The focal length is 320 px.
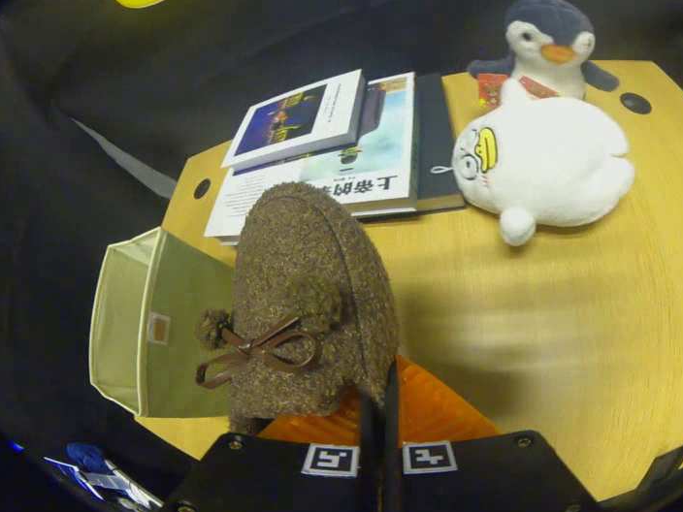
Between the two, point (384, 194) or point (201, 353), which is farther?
point (201, 353)

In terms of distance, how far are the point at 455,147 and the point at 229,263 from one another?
0.42m

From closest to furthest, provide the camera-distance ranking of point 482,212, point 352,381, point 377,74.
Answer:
1. point 352,381
2. point 482,212
3. point 377,74

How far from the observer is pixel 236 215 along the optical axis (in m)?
0.46

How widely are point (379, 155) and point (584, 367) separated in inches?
14.37

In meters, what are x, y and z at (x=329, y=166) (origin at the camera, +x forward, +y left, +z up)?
(0.404, 0.018, 0.135)

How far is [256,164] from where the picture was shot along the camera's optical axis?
0.47m

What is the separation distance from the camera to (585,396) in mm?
221

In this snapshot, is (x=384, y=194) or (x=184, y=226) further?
(x=184, y=226)

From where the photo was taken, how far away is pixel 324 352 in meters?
0.12

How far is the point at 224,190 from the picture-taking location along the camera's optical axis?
19.83 inches

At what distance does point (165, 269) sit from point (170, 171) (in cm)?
82.0

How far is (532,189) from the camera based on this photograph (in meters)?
0.25

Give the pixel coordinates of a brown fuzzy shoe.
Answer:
(313,301)

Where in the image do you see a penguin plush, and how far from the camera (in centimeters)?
(550, 44), 18.7 centimeters

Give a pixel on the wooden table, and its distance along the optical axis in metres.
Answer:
(623, 310), 0.231 metres

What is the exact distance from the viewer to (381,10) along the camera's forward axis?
1.286ft

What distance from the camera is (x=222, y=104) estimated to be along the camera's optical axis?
2.200 ft

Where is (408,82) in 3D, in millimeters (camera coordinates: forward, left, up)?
(405, -95, 298)

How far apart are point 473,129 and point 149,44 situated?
0.75 meters

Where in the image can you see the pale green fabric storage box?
(138, 330)

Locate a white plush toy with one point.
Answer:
(545, 165)
